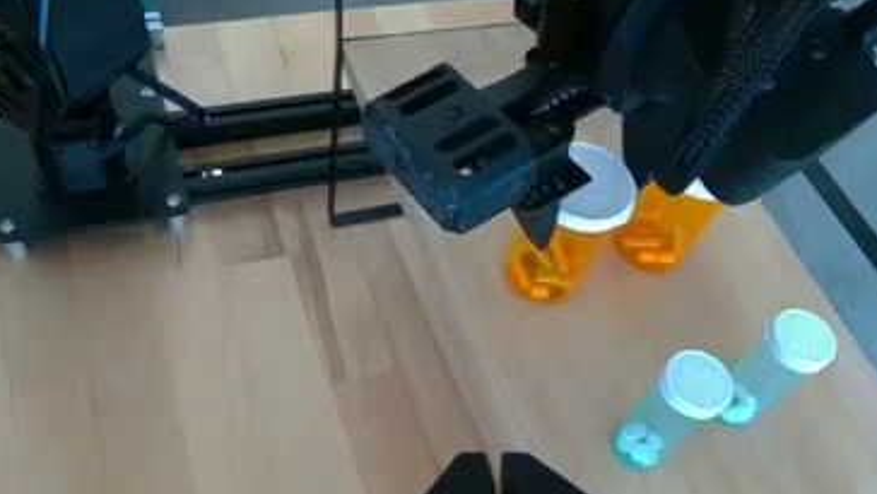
**Question:** How much is the width of the white cap seen at (695, 377)?
**Answer:** 0.026 m

